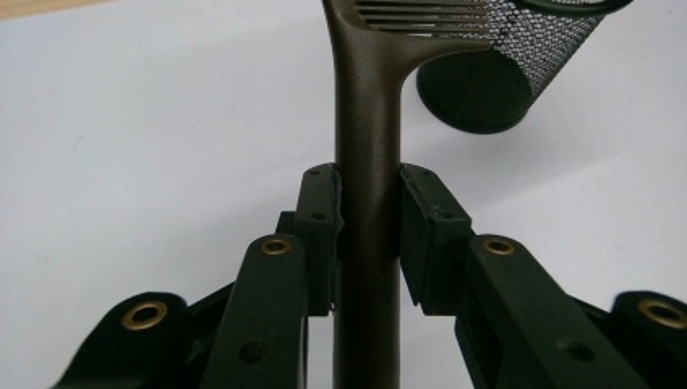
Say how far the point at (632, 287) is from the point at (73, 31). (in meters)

0.412m.

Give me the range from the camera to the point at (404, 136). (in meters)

0.237m.

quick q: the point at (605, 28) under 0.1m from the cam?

No.

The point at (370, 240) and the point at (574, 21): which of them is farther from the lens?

The point at (574, 21).

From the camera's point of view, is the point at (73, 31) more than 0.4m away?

No.

